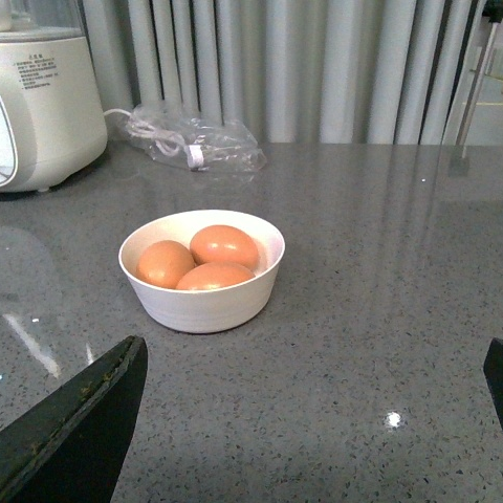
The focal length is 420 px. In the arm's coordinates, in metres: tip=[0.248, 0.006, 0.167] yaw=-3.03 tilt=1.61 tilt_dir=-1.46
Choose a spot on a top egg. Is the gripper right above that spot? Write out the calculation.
Top egg: pixel (217, 243)
Where the gripper would land: below the image
Error right in the image ≈ -0.056 m
Error up in the image ≈ 0.216 m
Image right, in the arm's axes = (cos(yaw), sin(yaw)) = (cos(-3.03), sin(-3.03)) = (-0.994, -0.111)
Image up, in the arm's axes = (-sin(yaw), cos(yaw)) = (0.111, -0.994)
Move = error right × image right + error up × image up = -0.056 × (-0.994, -0.111) + 0.216 × (0.111, -0.994) = (0.080, -0.208) m
New position = tip + move = (0.248, 0.006) + (0.080, -0.208) = (0.328, -0.202) m
Distance to move = √(0.080² + (-0.208)²) = 0.223 m
Lined up (within 0.02 m)? 0.223 ≥ 0.02, so no
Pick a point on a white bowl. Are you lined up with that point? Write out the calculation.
White bowl: pixel (208, 311)
Where the gripper would land: below the image
Error right in the image ≈ -0.054 m
Error up in the image ≈ 0.143 m
Image right, in the arm's axes = (cos(yaw), sin(yaw)) = (cos(-3.03), sin(-3.03)) = (-0.994, -0.111)
Image up, in the arm's axes = (-sin(yaw), cos(yaw)) = (0.111, -0.994)
Move = error right × image right + error up × image up = -0.054 × (-0.994, -0.111) + 0.143 × (0.111, -0.994) = (0.070, -0.136) m
New position = tip + move = (0.248, 0.006) + (0.070, -0.136) = (0.318, -0.130) m
Distance to move = √(0.070² + (-0.136)²) = 0.153 m
Lined up (within 0.02 m)? 0.153 ≥ 0.02, so no
